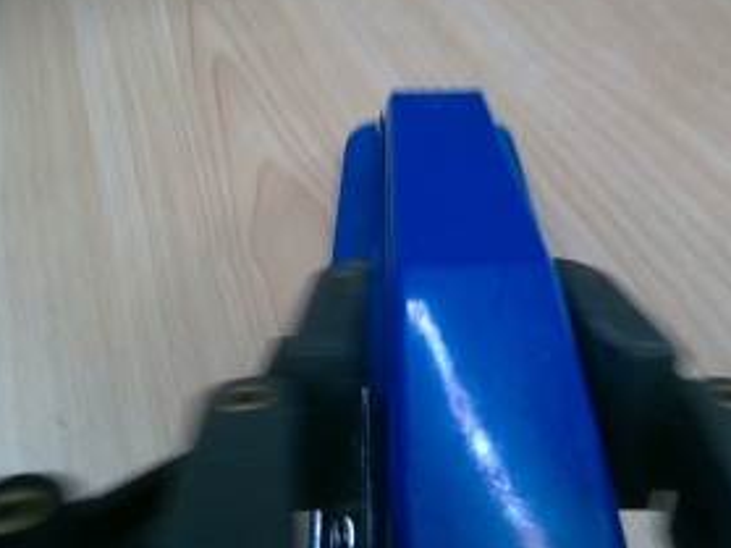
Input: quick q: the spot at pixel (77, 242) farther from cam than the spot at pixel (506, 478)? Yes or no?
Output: yes
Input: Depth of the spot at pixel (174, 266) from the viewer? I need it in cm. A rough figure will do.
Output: 15
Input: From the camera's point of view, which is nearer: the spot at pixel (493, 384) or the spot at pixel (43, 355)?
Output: spot at pixel (493, 384)
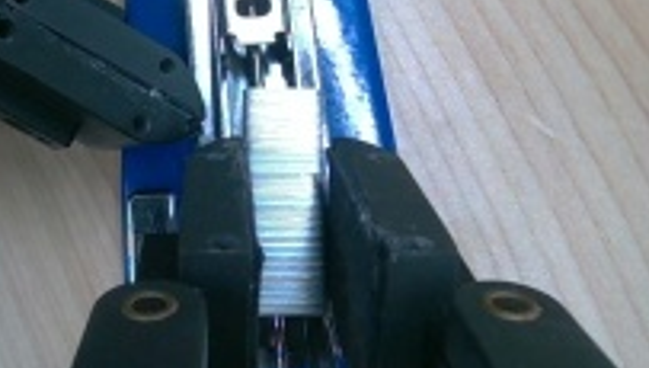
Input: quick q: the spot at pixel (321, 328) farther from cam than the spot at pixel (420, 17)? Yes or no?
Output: no
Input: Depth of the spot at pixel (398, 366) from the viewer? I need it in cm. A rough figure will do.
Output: 8
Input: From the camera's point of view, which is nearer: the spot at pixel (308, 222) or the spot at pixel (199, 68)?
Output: spot at pixel (308, 222)
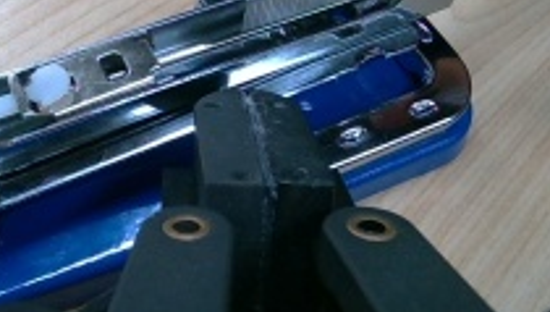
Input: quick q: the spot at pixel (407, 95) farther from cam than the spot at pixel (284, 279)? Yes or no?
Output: yes
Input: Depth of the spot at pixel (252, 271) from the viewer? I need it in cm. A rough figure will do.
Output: 6
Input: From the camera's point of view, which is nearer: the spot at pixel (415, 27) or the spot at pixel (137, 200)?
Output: spot at pixel (137, 200)
